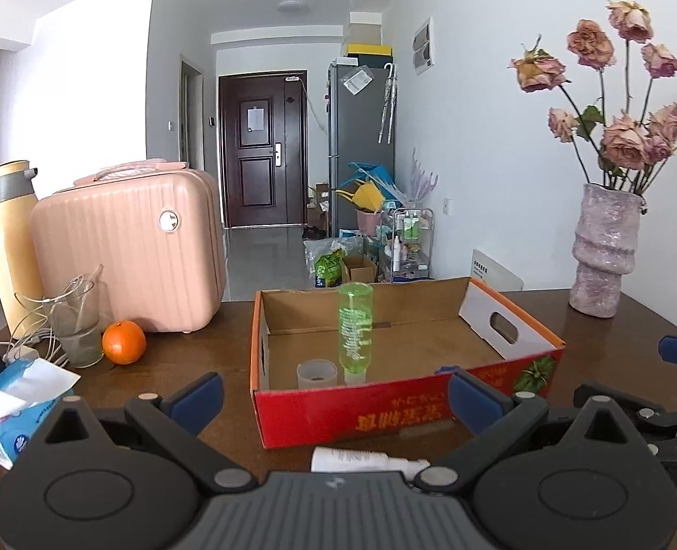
Find the distance between the white tube at (x=363, y=459) and the camera. Report lengths in meters. Return JSON.
Answer:
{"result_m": 0.26}
What's the camera's distance to pixel (x=169, y=41)? Report lengths in meters. Return JSON.
Answer:
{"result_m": 2.40}
I need to know: is pixel (x=513, y=206) over 1.9 metres from the camera? Return JSON.
Answer:
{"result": false}
How much distance separates the camera from pixel (x=264, y=154)? Report lengths in meters. Return JSON.
Answer:
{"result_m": 4.49}
From this vantage point, how far off is pixel (x=521, y=197)? Report lengths in meters. Return JSON.
Answer:
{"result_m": 1.16}
